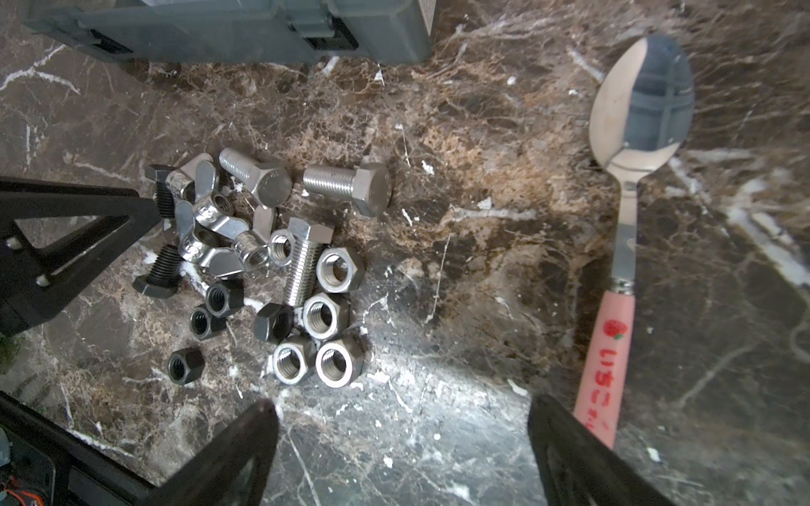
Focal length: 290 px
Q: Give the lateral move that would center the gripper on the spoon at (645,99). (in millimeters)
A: 93 to the right
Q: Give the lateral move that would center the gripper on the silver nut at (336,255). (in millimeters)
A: 37 to the left
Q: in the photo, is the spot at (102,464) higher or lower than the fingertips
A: Lower.
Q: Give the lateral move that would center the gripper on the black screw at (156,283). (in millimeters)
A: 175 to the left
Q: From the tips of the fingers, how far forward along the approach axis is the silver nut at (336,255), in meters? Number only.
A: 0.082
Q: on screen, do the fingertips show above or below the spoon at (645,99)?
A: Below.
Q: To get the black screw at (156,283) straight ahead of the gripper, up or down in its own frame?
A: down
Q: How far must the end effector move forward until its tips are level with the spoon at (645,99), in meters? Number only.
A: 0.058
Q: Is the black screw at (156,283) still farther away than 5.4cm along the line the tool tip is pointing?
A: Yes.
